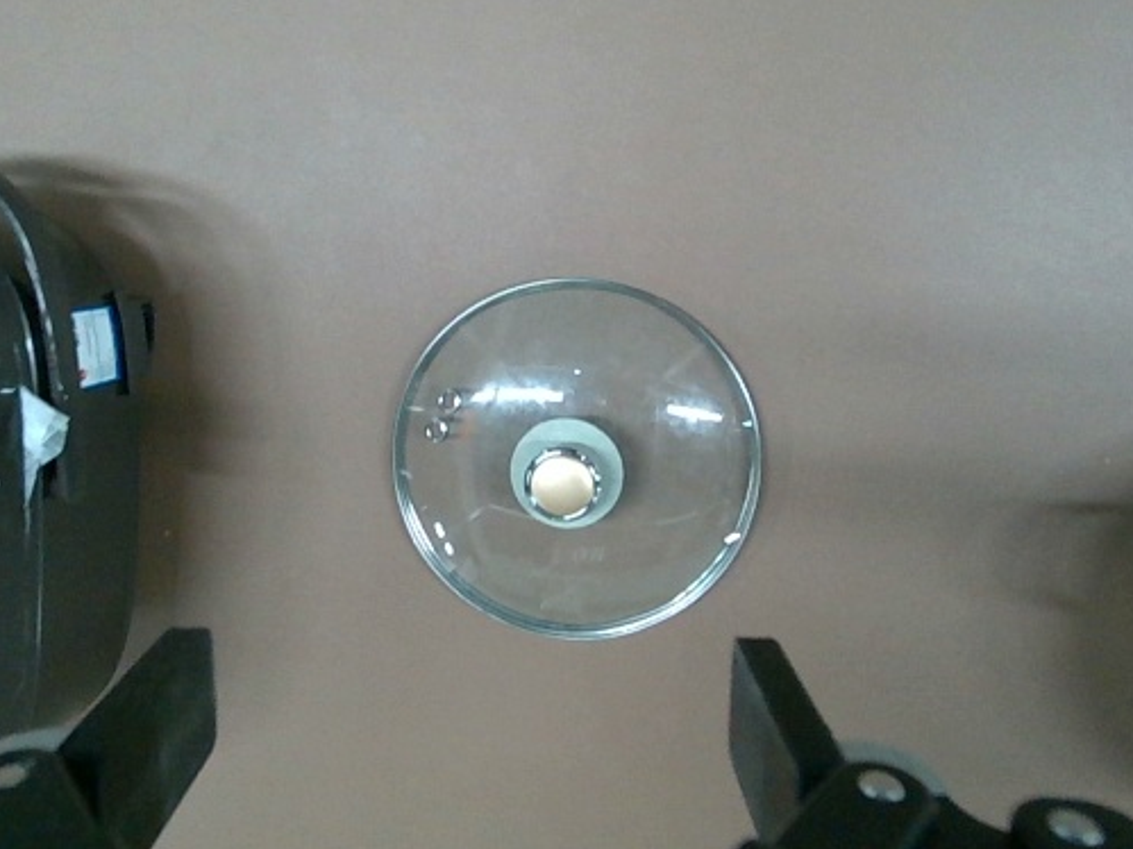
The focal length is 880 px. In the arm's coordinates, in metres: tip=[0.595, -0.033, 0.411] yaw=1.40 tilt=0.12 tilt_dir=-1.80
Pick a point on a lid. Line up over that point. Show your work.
Lid: at (580, 446)
Spot straight below the gripper: (590, 396)
Gap right in the picture ≈ -0.005 m
Gap up in the picture ≈ -0.025 m
Picture right, in the arm's axes = (cos(yaw), sin(yaw)) = (cos(1.40), sin(1.40)) = (0.170, 0.985)
Picture up, in the arm's axes = (-sin(yaw), cos(yaw)) = (-0.985, 0.170)
Move = gap right × picture right + gap up × picture up = -0.005 × (0.170, 0.985) + (-0.025) × (-0.985, 0.170) = (0.024, -0.009) m
Goal = tip + move = (0.595, -0.033) + (0.024, -0.009) = (0.619, -0.042) m
Distance to move = √(0.024² + (-0.009)²) = 0.026 m
Lined up before the move (within 0.02 m)? 0.026 ≥ 0.02, so no
